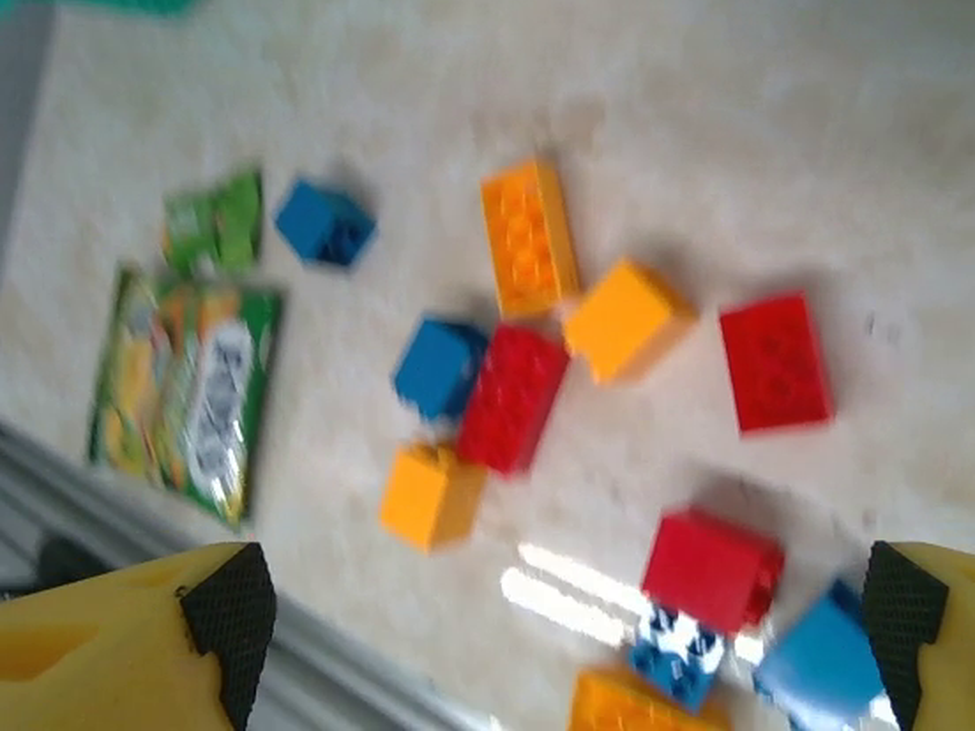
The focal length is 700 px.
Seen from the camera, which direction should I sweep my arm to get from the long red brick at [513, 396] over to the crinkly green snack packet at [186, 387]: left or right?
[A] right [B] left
[B]
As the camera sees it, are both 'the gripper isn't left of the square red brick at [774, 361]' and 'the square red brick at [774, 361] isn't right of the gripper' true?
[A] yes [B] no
[B]
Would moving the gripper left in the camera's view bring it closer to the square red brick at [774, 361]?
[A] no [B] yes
[A]
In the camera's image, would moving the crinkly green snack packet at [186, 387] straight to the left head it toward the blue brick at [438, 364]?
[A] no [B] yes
[A]
